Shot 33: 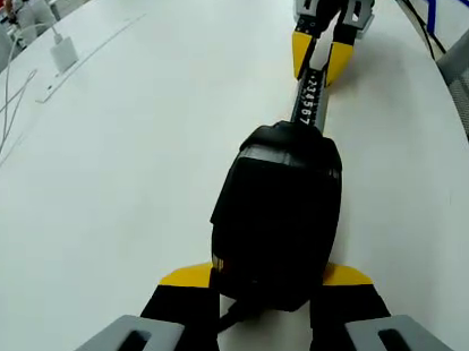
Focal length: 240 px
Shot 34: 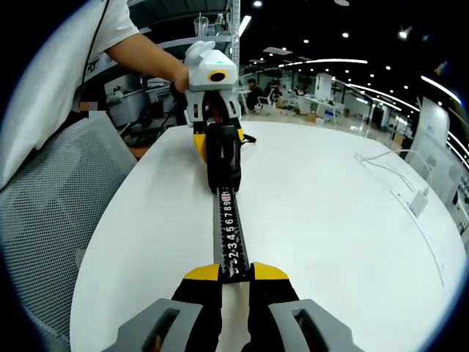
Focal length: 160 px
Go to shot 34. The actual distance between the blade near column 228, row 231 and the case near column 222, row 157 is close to 9.5 cm.
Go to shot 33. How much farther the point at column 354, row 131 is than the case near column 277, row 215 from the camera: 11.7 cm.
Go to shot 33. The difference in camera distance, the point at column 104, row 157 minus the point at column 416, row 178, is 4.6 cm.
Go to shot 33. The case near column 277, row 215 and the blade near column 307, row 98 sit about 16.4 cm from each other.
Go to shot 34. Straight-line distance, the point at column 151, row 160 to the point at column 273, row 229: 30.0 cm.
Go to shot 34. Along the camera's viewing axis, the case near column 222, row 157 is 19.7 cm out.
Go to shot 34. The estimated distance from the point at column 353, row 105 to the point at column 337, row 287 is 601.1 cm.
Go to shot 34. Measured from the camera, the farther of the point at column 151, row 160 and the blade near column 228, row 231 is the point at column 151, row 160.
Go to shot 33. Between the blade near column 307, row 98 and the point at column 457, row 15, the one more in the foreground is the blade near column 307, row 98.
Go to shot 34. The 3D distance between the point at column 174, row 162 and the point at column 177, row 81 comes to 17.1 cm.
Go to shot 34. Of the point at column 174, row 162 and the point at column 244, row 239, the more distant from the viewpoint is the point at column 174, row 162.
